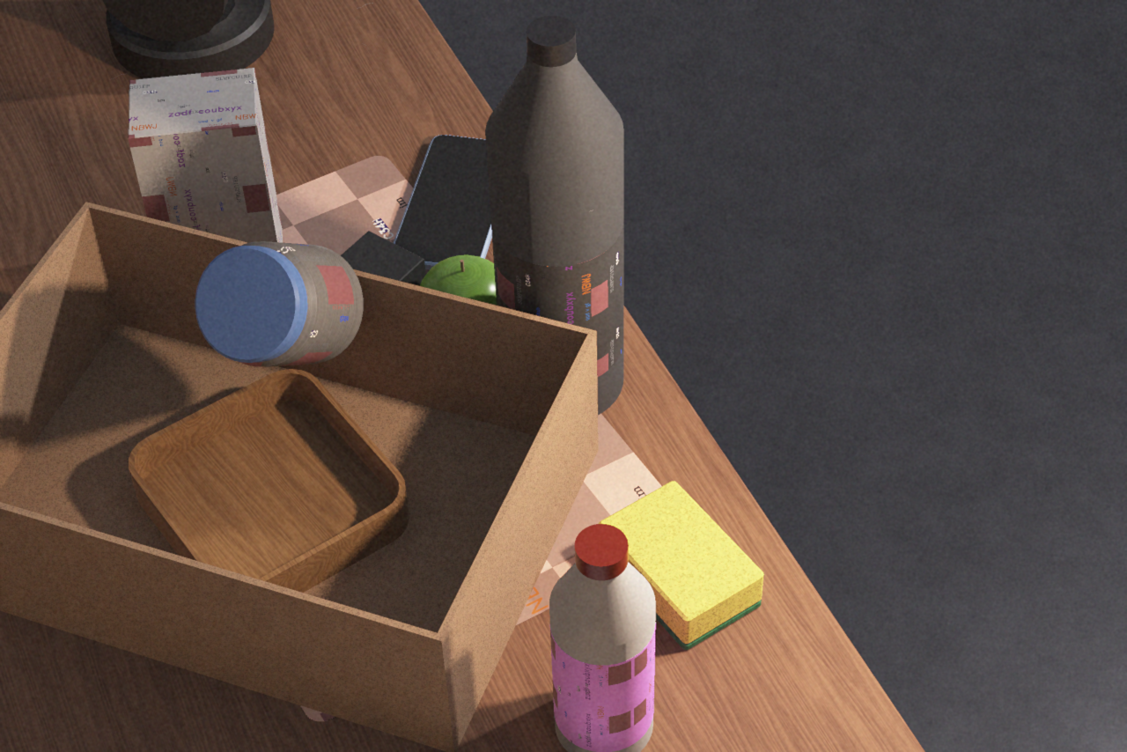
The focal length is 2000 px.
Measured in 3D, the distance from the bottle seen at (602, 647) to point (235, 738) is 0.26 m.
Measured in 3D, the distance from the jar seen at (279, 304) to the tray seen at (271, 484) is 0.17 m.
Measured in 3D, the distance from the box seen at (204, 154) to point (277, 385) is 0.17 m.
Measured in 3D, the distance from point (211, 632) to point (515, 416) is 0.28 m.
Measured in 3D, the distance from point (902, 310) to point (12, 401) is 1.48 m.
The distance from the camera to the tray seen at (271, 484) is 1.37 m.
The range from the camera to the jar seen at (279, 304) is 1.25 m.
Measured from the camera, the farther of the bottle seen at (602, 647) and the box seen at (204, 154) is the box.
